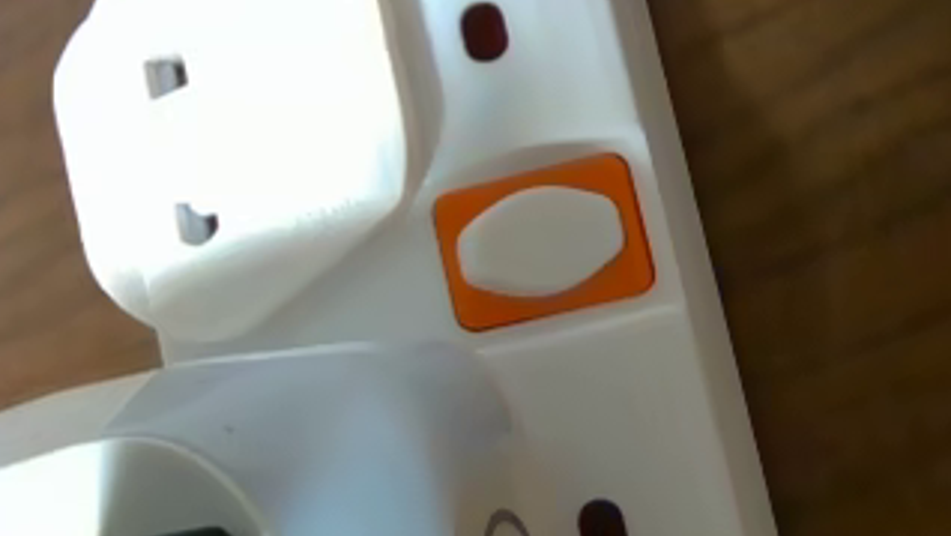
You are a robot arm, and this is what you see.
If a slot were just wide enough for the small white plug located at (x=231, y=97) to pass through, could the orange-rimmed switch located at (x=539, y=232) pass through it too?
yes
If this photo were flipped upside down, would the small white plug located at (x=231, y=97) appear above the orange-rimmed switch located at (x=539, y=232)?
no
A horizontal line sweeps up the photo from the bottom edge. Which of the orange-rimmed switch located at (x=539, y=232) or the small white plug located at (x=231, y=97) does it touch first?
the orange-rimmed switch
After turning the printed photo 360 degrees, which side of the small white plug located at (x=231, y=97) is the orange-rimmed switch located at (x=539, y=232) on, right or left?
right
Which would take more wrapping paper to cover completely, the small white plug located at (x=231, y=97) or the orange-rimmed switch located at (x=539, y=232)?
the small white plug
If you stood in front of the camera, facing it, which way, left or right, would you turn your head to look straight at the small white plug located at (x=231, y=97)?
right
